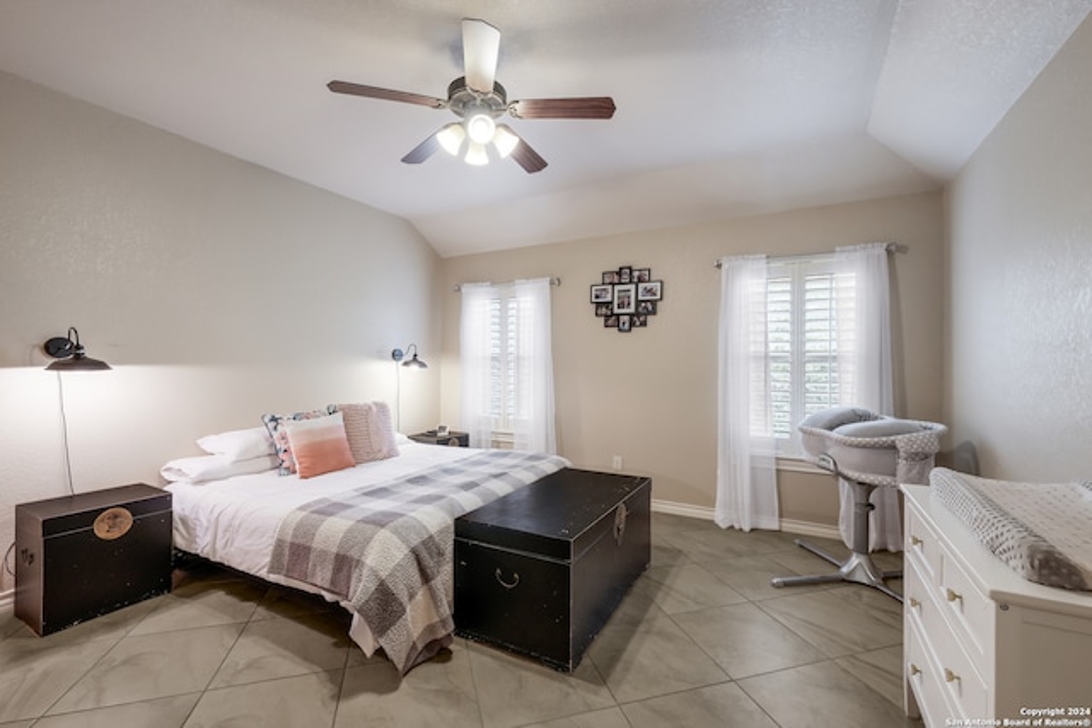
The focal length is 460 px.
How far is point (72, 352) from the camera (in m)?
2.438
